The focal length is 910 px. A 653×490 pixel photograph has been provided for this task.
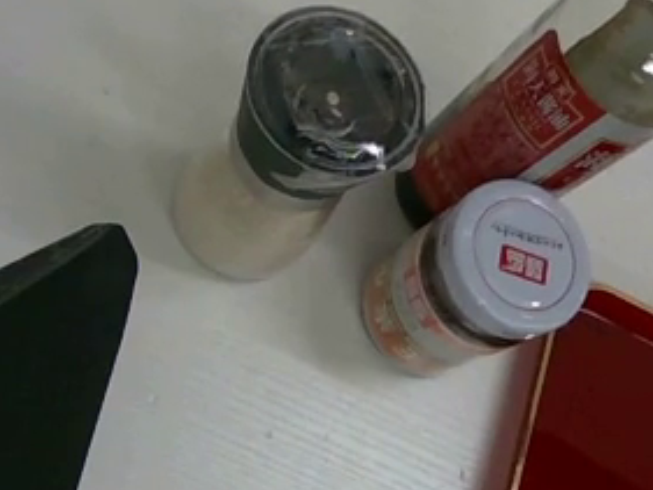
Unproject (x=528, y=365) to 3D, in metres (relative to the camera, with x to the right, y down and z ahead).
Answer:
(0.098, 0.058, 0.437)

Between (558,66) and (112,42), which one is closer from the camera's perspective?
(558,66)

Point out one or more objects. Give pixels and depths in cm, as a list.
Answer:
- white-lidded jar (477,272): 33.4 cm
- tall bottle (626,59): 28.9 cm
- grey-lidded jar (296,142): 28.2 cm

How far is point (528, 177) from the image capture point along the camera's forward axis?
353 mm

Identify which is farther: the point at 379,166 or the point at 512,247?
the point at 512,247

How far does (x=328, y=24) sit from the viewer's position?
0.971ft

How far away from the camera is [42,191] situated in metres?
0.387

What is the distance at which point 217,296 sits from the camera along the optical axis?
1.307 feet

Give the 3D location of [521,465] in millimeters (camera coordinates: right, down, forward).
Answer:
(89, 99, 415)

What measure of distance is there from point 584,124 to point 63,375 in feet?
0.753

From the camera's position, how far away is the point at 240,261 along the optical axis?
387 mm

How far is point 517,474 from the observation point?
413mm

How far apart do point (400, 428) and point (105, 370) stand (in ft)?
0.907

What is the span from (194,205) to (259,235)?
0.037 m

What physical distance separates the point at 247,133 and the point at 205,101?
5.29 inches

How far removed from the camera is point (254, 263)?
0.389 m

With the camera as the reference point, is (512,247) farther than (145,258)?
No

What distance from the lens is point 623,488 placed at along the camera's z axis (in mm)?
434
